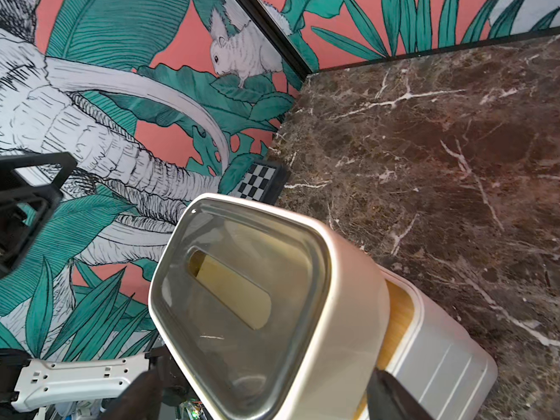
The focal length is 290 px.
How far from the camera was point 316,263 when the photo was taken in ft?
0.436

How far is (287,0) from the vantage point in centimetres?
68.3

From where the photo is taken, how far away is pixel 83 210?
2.096 feet

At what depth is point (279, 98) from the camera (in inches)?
34.42

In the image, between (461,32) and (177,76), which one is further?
(177,76)

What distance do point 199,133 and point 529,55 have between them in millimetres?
658

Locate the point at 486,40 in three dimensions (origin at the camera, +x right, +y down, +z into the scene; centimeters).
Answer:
(34.3, -26.4, 51.4)

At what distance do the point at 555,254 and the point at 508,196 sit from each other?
8.3 centimetres

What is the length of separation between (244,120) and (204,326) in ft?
2.328

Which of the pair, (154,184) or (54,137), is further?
(154,184)

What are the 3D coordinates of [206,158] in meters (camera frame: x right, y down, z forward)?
(-0.208, -0.133, 0.786)

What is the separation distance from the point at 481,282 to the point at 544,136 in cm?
19.4

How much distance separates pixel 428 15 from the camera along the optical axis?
1.768 feet

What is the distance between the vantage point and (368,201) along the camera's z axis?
52.5cm

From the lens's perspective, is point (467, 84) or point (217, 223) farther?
point (467, 84)

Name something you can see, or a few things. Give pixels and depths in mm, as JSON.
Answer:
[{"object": "black-and-white checkerboard", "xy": [260, 180], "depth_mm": 717}]

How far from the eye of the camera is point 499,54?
18.94 inches

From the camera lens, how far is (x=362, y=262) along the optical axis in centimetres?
14.6
